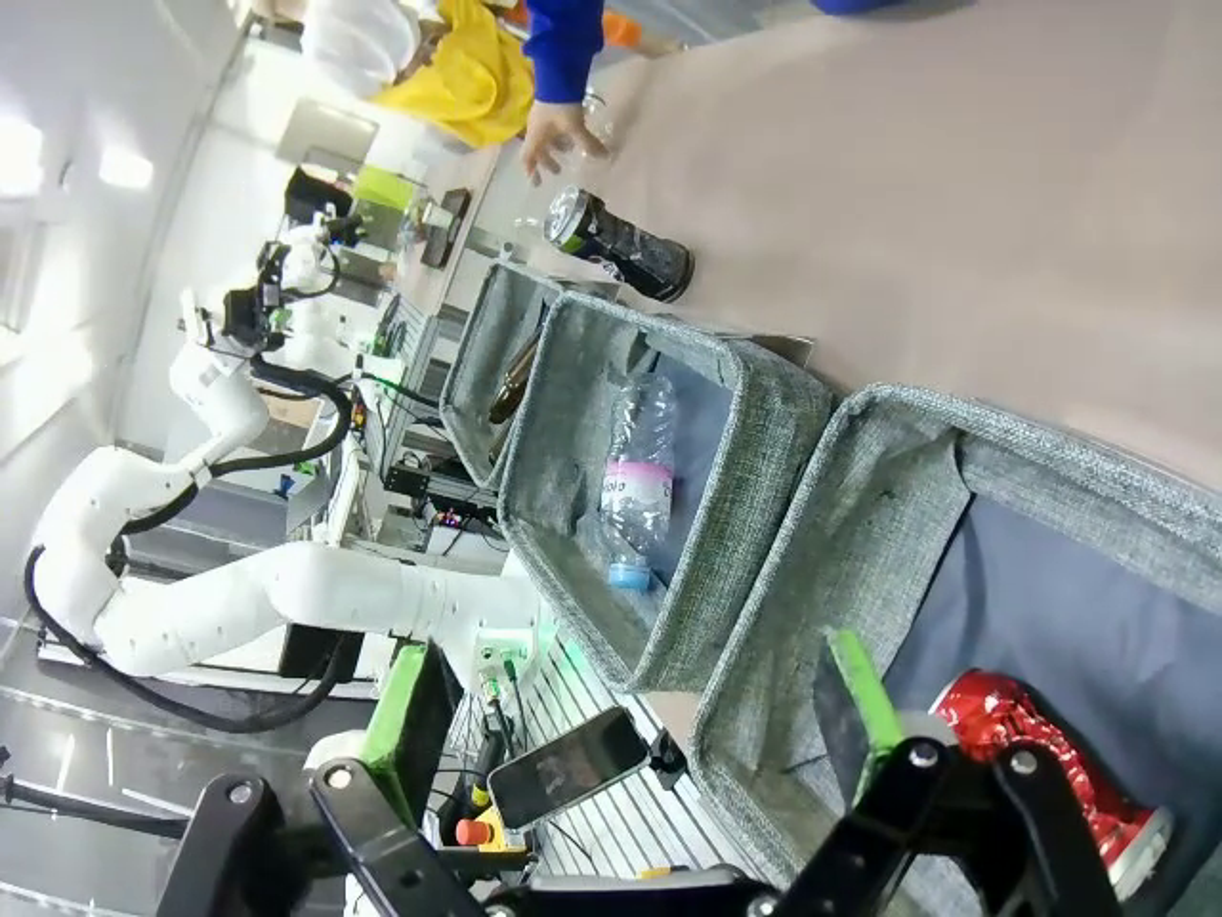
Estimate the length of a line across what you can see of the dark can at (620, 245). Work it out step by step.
Real span ≈ 14.2 cm
Edge pixels: (550, 207), (687, 282)
Apparent span = √((687 − 550)² + (282 − 207)²) = 156 px
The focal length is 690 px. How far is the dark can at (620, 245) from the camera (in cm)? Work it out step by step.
Distance = focal length × real span / apparent span = 690 × 14.2 / 156 = 62.8 cm
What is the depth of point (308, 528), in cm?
275.5
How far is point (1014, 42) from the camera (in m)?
0.332
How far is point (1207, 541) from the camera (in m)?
0.164
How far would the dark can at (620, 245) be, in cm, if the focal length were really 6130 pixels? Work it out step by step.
Distance = focal length × real span / apparent span = 6130 × 14.2 / 156 = 558.0 cm
